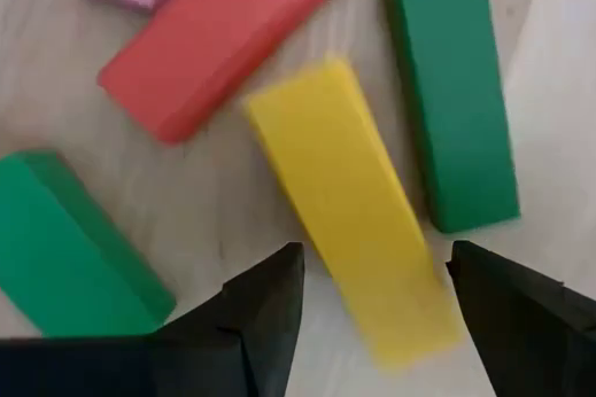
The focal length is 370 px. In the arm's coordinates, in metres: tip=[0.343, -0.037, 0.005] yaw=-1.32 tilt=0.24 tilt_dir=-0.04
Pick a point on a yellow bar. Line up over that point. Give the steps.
Yellow bar: at (346, 201)
Where the gripper would land: (377, 255)
Gap right in the image ~ -0.010 m
Gap up in the image ~ 0.018 m
Image right, in the arm's axes = (cos(yaw), sin(yaw)) = (cos(-1.32), sin(-1.32)) = (0.248, -0.969)
Image up, in the arm's axes = (-sin(yaw), cos(yaw)) = (0.969, 0.248)
Move = gap right * image right + gap up * image up = -0.010 * (0.248, -0.969) + 0.018 * (0.969, 0.248) = (0.015, 0.014) m
New position = tip + move = (0.343, -0.037) + (0.015, 0.014) = (0.358, -0.023) m
Distance to move = sqrt(0.015**2 + 0.014**2) = 0.021 m
Lined up to begin with (within 0.02 m)? 0.021 >= 0.02, so no
